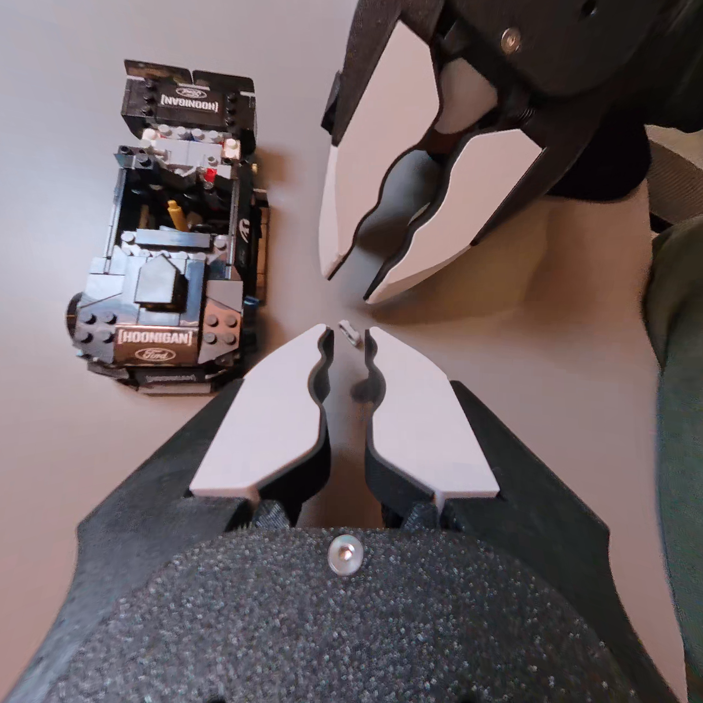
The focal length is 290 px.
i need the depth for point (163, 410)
14.4 cm
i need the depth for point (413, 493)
6.6 cm
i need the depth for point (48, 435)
13.3 cm
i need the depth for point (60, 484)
13.0 cm
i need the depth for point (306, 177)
19.0 cm
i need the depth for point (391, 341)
11.3 cm
